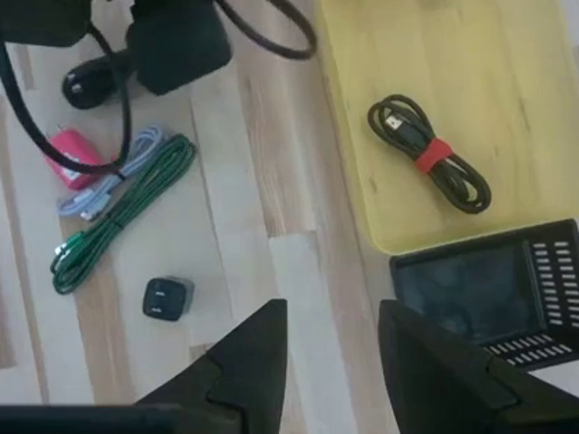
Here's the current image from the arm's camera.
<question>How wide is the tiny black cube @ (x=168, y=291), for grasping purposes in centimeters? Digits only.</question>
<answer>3.6</answer>
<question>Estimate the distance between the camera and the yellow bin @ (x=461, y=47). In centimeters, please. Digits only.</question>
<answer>41.3</answer>
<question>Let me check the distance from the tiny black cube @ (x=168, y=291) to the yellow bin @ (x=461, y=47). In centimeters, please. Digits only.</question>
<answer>34.0</answer>
